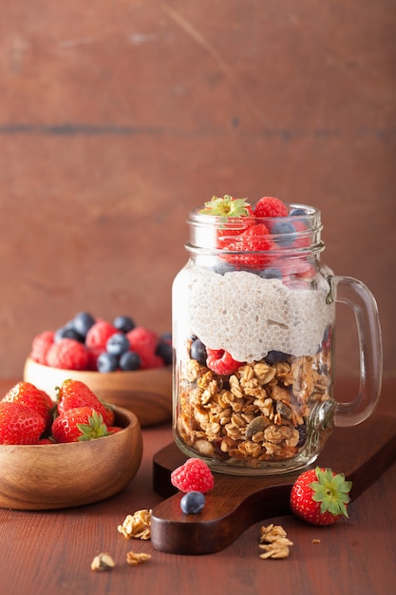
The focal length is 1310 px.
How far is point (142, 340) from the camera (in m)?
0.783
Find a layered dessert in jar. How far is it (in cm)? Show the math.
Pixel: (253, 336)
Endpoints: (253, 471), (260, 200)
Apparent size = sqrt((260 - 253)^2 + (471 - 200)^2) = 271 px
Real size ≈ 13.1 cm
Depth = focal length * real size / apparent size = 1310 * 13.1 / 271 = 63.3 cm
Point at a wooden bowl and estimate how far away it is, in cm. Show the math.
Pixel: (115, 388)
Endpoints: (24, 371), (170, 399)
Apparent size = sqrt((170 - 24)^2 + (399 - 371)^2) = 149 px
Real size ≈ 8.7 cm
Depth = focal length * real size / apparent size = 1310 * 8.7 / 149 = 76.5 cm
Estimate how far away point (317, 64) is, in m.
1.000
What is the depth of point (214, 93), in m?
1.009
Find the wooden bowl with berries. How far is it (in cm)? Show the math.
Pixel: (107, 363)
Endpoints: (33, 342), (170, 382)
Apparent size = sqrt((170 - 33)^2 + (382 - 342)^2) = 143 px
Real size ≈ 8.4 cm
Depth = focal length * real size / apparent size = 1310 * 8.4 / 143 = 77.0 cm
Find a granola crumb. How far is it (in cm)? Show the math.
Pixel: (273, 542)
Endpoints: (269, 525), (278, 559)
Apparent size = sqrt((278 - 269)^2 + (559 - 525)^2) = 35 px
Real size ≈ 1.6 cm
Depth = focal length * real size / apparent size = 1310 * 1.6 / 35 = 59.9 cm
